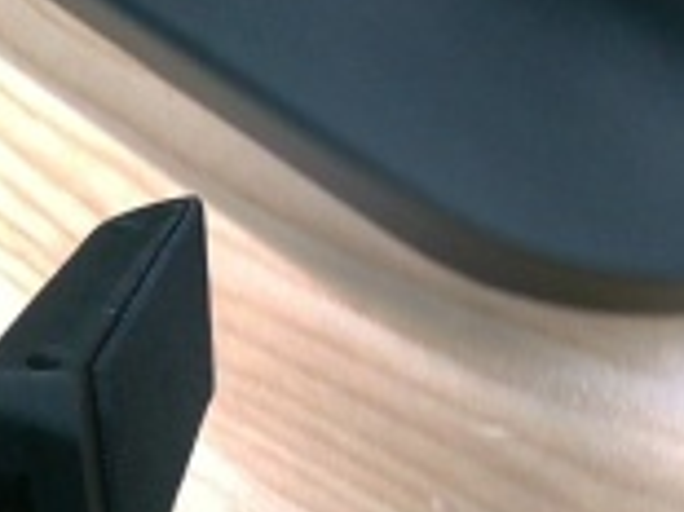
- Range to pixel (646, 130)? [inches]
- 6.7 inches
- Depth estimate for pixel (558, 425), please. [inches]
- 6.3 inches
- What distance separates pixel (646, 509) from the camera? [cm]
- 15.6 centimetres
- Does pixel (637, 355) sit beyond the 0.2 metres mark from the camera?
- No
